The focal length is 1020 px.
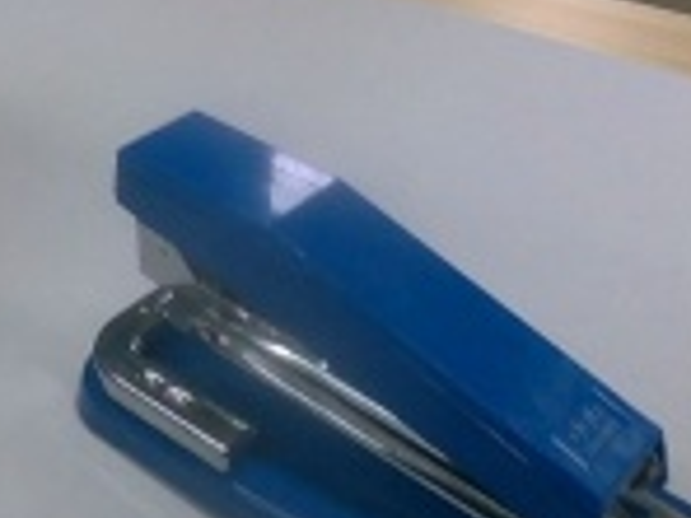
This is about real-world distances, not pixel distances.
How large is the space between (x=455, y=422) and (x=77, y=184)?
0.164m

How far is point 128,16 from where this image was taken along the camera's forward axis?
1.276ft

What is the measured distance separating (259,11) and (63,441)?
22.8cm

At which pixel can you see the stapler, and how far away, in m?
(417, 431), 0.174 m

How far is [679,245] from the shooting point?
27.4 centimetres

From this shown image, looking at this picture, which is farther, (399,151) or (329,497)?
(399,151)

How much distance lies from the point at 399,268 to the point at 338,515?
46 mm

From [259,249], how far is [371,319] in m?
0.024

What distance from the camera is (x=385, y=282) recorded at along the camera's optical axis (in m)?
0.176

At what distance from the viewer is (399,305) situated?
0.174 metres

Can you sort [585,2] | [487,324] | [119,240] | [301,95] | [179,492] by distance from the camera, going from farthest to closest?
1. [585,2]
2. [301,95]
3. [119,240]
4. [179,492]
5. [487,324]

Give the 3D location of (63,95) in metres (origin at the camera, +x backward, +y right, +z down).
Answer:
(-0.337, -0.096, -0.056)

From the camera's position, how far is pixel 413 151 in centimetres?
31.0

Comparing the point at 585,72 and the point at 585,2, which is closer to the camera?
the point at 585,72

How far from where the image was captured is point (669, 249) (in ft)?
0.891

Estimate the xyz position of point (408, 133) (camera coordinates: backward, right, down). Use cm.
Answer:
(-31.9, 1.8, -3.9)

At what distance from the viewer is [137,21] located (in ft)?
1.268

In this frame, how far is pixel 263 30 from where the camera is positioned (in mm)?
379
